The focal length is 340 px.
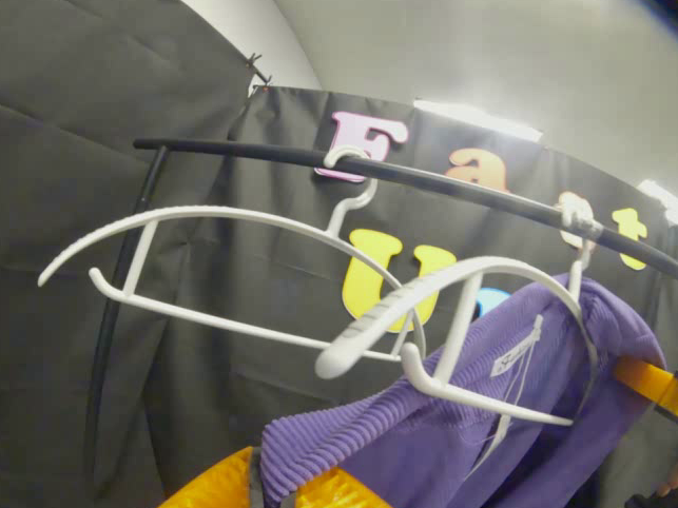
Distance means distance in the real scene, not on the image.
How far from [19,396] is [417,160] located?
4.764ft

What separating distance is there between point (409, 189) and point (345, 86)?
7.469 ft

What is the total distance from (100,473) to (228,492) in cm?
101.8

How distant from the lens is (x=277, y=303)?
0.952 m

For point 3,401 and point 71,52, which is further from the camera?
point 71,52

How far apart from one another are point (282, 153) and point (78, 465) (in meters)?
1.078

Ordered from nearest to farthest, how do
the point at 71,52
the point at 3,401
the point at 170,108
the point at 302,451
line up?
the point at 302,451 < the point at 3,401 < the point at 71,52 < the point at 170,108

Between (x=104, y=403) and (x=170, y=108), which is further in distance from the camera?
(x=170, y=108)

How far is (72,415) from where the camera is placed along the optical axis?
1.933ft

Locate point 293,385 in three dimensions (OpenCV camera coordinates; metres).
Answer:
(-0.107, 0.392, 0.821)

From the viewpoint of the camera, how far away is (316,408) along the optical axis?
0.797 meters

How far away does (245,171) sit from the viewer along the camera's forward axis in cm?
109.3

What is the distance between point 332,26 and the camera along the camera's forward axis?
77.87 inches

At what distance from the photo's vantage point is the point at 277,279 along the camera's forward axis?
38.70 inches

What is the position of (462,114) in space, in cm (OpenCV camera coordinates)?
(122.1, -146.4, 276.1)

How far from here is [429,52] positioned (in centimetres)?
205.0

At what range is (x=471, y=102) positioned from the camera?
2540 mm
